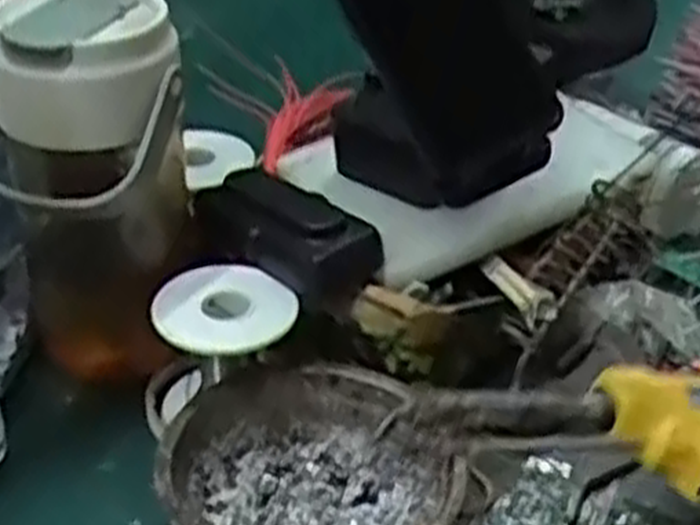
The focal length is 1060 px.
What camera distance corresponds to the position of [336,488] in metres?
0.469

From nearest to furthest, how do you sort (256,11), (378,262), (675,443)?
(675,443), (378,262), (256,11)

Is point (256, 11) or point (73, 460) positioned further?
point (256, 11)

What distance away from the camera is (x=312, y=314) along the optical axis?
20.59 inches

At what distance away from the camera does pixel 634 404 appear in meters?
0.420

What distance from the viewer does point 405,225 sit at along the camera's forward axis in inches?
20.99

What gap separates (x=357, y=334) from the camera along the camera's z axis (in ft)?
1.696

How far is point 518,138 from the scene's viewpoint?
0.524 meters

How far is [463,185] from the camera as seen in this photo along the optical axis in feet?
1.679

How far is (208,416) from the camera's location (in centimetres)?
47.9

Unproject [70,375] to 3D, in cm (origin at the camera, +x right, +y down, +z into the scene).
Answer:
(-14.2, 5.8, 54.4)

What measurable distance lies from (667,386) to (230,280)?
21.0 cm

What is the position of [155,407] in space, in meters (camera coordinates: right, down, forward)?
(-0.095, 0.071, 0.520)

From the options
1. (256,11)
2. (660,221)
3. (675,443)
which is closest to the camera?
(675,443)

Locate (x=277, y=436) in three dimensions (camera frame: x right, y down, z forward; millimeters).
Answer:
(-34, 82, 500)

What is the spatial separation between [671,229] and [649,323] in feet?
0.385

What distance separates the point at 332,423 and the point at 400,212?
0.375 feet

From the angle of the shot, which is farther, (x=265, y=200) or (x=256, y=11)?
(x=256, y=11)

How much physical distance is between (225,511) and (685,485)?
19.3 centimetres

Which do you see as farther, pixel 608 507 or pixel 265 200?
pixel 265 200

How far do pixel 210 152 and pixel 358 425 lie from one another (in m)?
0.203

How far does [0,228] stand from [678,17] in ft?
1.818

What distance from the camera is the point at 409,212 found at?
1.779ft
